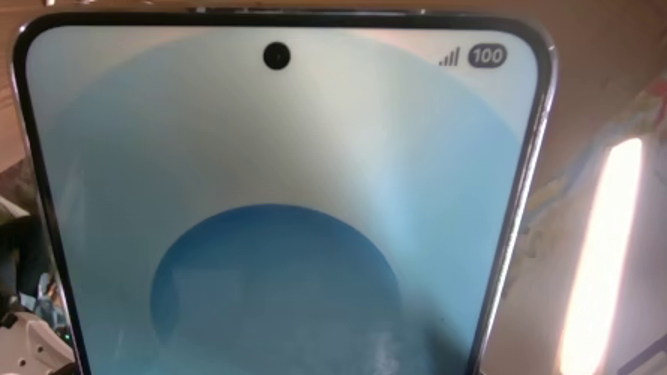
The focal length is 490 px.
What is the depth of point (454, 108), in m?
0.065
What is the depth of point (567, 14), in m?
0.798
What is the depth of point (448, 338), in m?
0.080
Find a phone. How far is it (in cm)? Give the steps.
Pixel: (284, 153)
Edges: (53, 247), (510, 247)
Apparent size = 510 - 53 = 457 px
True size ≈ 7.0 cm
Depth = focal length * true size / apparent size = 490 * 7.0 / 457 = 7.5 cm
